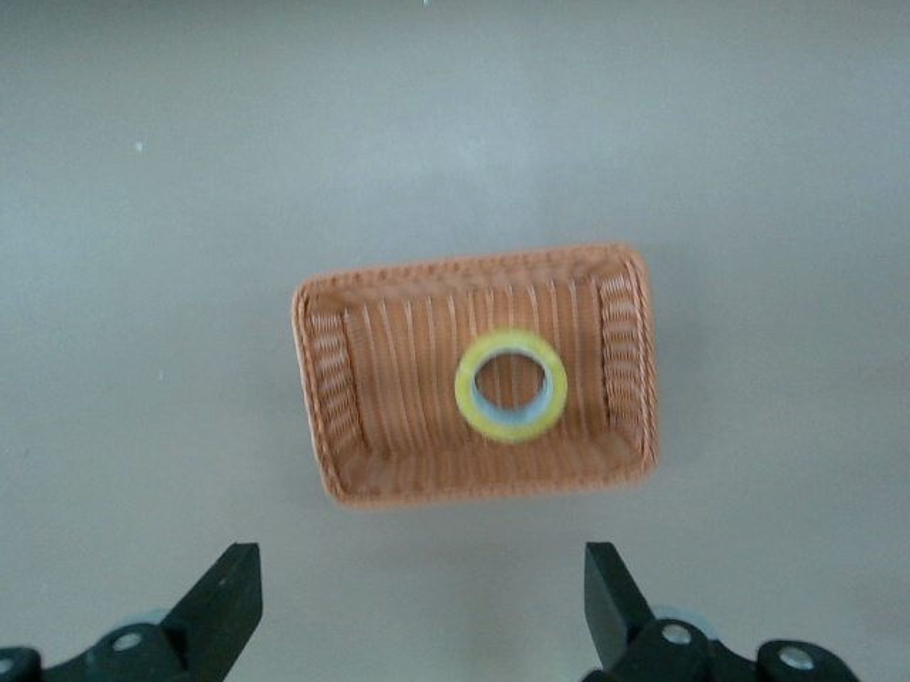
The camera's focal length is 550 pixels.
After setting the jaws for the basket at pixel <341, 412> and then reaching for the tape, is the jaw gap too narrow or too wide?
too wide
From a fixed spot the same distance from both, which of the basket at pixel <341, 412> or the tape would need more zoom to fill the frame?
the tape
